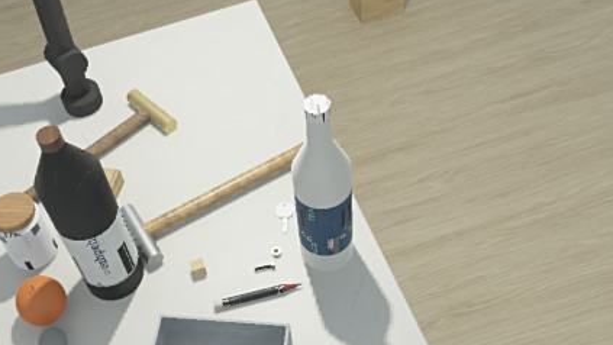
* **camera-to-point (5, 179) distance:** 125.9cm
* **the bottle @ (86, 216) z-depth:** 94.7cm
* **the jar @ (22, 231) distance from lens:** 107.0cm
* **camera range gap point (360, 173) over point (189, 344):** 105.0cm
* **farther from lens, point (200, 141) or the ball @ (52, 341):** point (200, 141)
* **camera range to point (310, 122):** 90.8cm
